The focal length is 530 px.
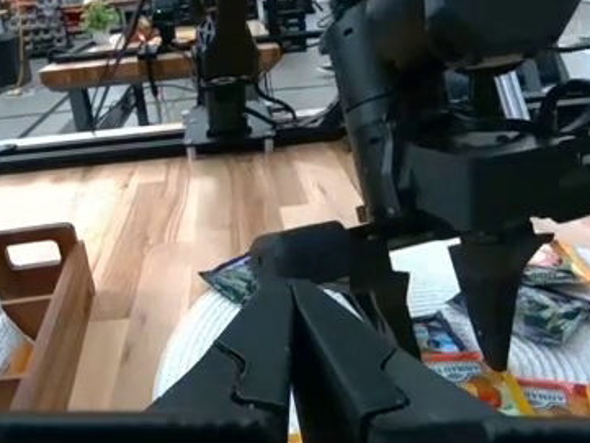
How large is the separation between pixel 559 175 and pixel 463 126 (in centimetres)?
5.4

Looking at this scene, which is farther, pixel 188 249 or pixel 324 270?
pixel 188 249

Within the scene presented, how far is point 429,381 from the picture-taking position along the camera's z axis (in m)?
0.066

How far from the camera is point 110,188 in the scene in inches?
24.91

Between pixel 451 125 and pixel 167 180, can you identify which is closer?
pixel 451 125

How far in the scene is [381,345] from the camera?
75 millimetres

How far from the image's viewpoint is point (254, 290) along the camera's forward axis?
0.412 meters

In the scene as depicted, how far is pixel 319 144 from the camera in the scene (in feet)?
2.411

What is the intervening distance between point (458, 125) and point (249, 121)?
50.6 cm

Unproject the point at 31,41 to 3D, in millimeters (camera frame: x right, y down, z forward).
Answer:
(-1989, -1359, 3808)

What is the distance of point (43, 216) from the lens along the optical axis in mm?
566

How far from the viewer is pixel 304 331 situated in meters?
0.084

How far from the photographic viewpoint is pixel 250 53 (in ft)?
2.153

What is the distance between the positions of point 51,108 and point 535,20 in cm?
365.2

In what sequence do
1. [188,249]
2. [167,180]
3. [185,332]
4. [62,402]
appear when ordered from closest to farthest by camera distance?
[62,402], [185,332], [188,249], [167,180]

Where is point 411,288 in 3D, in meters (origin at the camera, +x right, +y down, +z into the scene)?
(0.086, 0.050, 0.406)

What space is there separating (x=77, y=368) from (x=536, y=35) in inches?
12.65

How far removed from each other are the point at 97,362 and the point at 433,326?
228mm

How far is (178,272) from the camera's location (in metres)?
0.448

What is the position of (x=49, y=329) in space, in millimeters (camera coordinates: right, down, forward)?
(-147, 65, 306)

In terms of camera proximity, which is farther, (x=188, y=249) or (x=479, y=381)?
(x=188, y=249)

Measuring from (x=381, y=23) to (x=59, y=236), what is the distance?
0.288m

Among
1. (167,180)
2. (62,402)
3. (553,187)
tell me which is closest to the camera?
(553,187)
